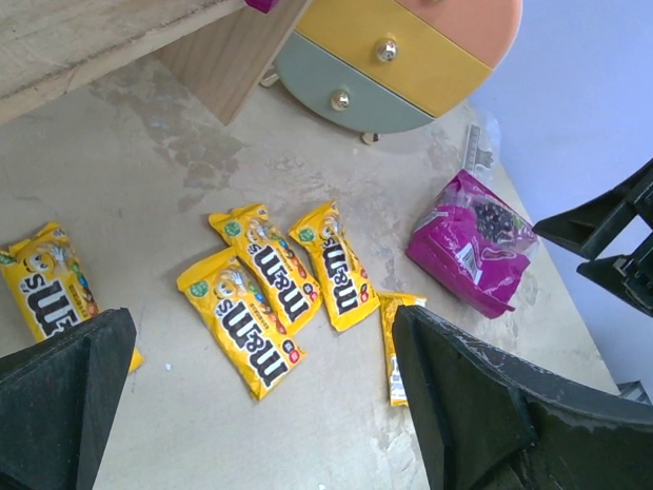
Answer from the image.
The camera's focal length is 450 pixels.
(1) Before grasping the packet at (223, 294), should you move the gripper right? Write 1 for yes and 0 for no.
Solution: 0
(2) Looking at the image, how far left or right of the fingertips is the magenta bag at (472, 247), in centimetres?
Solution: Right 21.2 centimetres.
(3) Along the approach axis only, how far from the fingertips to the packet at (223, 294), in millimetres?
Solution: 144 millimetres.
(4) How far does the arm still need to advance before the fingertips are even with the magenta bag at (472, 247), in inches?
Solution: 9.9 inches.
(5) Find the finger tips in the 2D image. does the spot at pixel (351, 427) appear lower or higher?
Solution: Lower.
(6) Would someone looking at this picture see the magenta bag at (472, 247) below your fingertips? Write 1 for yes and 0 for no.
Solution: 0.
